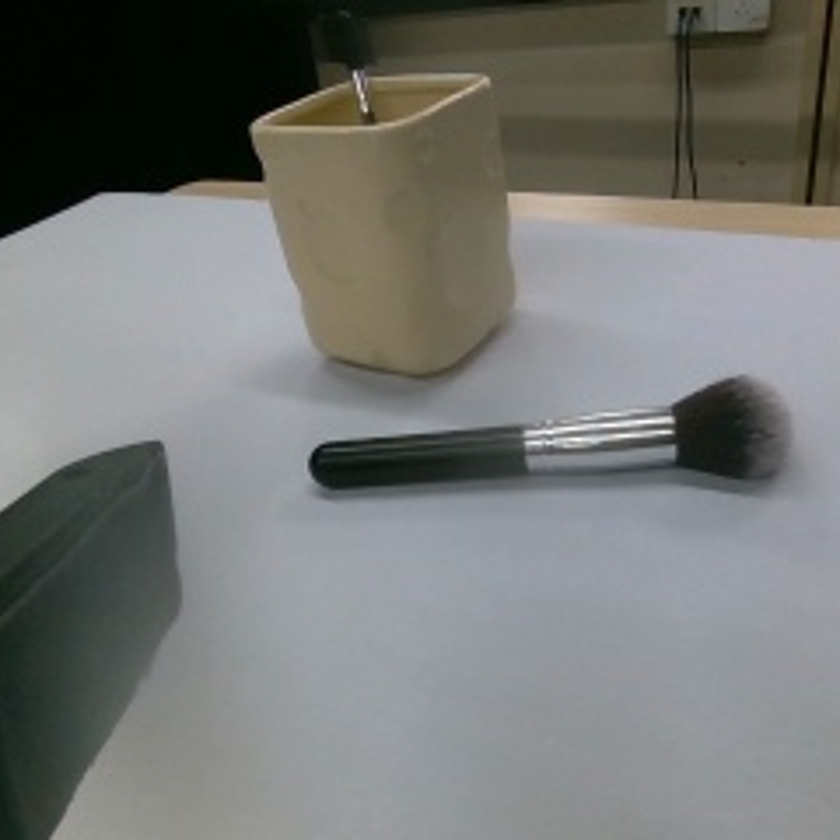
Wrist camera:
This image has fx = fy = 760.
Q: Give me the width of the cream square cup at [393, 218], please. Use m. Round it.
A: about 0.10 meters
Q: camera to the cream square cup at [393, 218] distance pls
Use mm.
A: about 282 millimeters
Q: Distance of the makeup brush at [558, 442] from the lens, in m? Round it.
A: about 0.26 meters
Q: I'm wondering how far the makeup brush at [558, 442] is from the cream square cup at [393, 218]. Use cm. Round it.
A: about 10 centimeters
